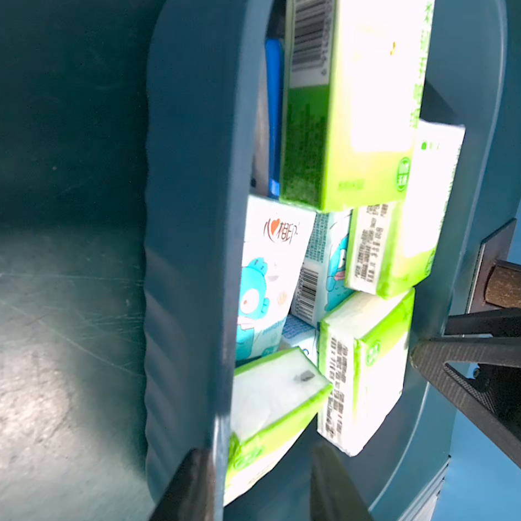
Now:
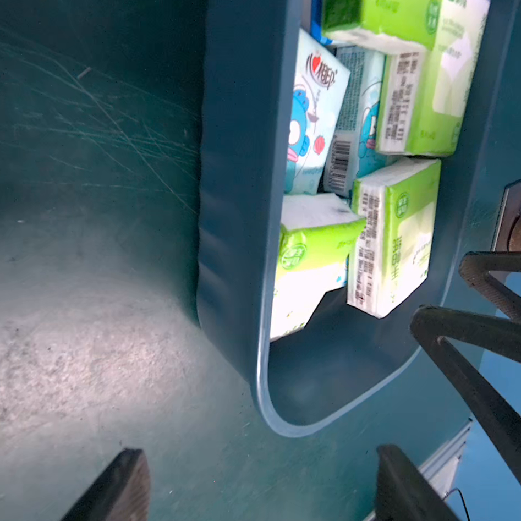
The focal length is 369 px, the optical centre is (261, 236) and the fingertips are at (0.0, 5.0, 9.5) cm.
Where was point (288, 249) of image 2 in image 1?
[242, 456]
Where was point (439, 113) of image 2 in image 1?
[411, 257]
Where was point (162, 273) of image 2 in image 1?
[105, 444]
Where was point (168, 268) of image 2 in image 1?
[113, 438]
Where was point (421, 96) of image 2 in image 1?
[391, 245]
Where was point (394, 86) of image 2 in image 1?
[363, 225]
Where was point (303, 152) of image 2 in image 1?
[263, 314]
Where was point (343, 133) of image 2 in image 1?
[310, 262]
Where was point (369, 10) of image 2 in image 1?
[330, 197]
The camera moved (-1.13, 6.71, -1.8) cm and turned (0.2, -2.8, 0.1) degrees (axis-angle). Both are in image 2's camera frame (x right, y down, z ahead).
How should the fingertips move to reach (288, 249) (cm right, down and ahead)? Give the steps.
Same point in image 1: (242, 456)
Lens distortion: small
With the camera's turn undone = (242, 456) rotated by (-0.2, 2.8, -0.1) degrees = (260, 457)
Parallax in y = 457 − 249 = 208 px
Pixels from centre = 457 − 236 = 221 px
Depth = (focal length × move down − pixels from centre × move ahead) / parallax = (369 × 6.71 − 221 × (-1.8)) / 208 = (2475.99 − (-397.8)) / 208 = 2873.79 / 208 = 13.8 cm
Right of the camera = (x − centre x) × depth / focal length = (288 − 261) × 13.8 / 369 = 1.0 cm
Down from the camera = (y − centre y) × depth / focal length = (249 − 236) × 13.8 / 369 = 0.5 cm
From the fingertips = (right, down, depth) − fingertips = (1.0, 0.5, 13.8) − (0.0, 5.0, 9.5) = (1.0, -4.5, 4.3) cm
Between the fingers? no
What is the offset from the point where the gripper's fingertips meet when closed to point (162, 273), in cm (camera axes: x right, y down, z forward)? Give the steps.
Same point in image 1: (105, 444)
Lens distortion: small
With the camera's turn undone = (105, 444) rotated by (-0.2, 2.8, -0.1) degrees = (126, 442)
Parallax in y = 442 − 273 = 169 px
Pixels from centre = 442 − 236 = 206 px
Depth = (focal length × move down − pixels from centre × move ahead) / parallax = (369 × 6.71 − 206 × (-1.8)) / 169 = (2475.99 − (-370.8)) / 169 = 2846.79 / 169 = 16.8 cm
Right of the camera = (x − centre x) × depth / focal length = (162 − 261) × 16.8 / 369 = -4.5 cm
Down from the camera = (y − centre y) × depth / focal length = (273 − 236) × 16.8 / 369 = 1.7 cm
From the fingertips = (right, down, depth) − fingertips = (-4.5, 1.7, 16.8) − (0.0, 5.0, 9.5) = (-4.5, -3.3, 7.3) cm
Between the fingers? no
